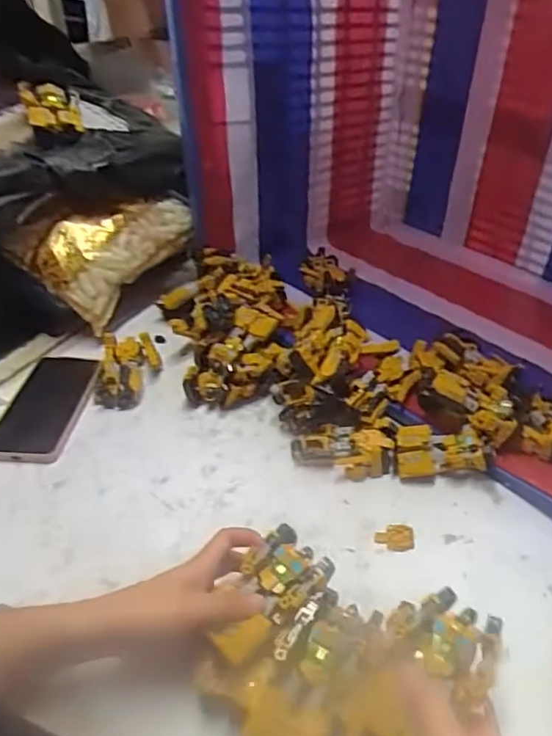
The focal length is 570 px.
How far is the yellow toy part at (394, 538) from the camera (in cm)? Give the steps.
Edges: (373, 538), (414, 538)
Real size ≈ 4.0 cm
Apparent size = 414 - 373 = 41 px
Distance = focal length · real size / apparent size = 570 · 4.0 / 41 = 55.6 cm
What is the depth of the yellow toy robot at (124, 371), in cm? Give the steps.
Edges: (127, 336), (127, 409)
Real size ≈ 8.9 cm
Apparent size = 409 - 336 = 73 px
Distance = focal length · real size / apparent size = 570 · 8.9 / 73 = 69.5 cm
